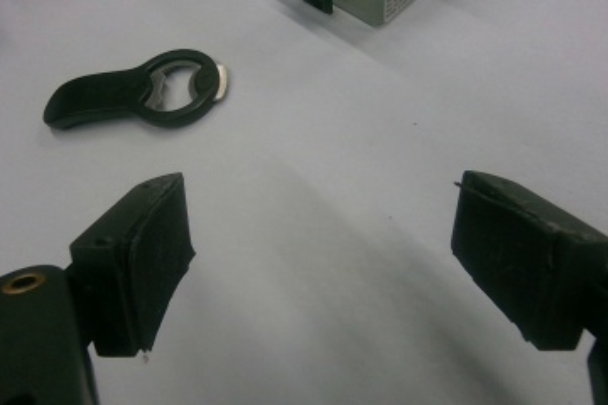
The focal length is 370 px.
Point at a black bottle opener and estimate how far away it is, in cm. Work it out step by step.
Position in the image: (102, 97)
Edge pixels: (49, 125), (224, 74)
Size in the image = √((224 - 49)² + (125 - 74)²) = 182 px
Physical size ≈ 9.3 cm
Distance = focal length · physical size / size in the image = 370 · 9.3 / 182 = 18.9 cm
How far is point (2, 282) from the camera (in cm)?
6.5
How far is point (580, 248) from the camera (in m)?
0.07
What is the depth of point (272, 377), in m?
0.12
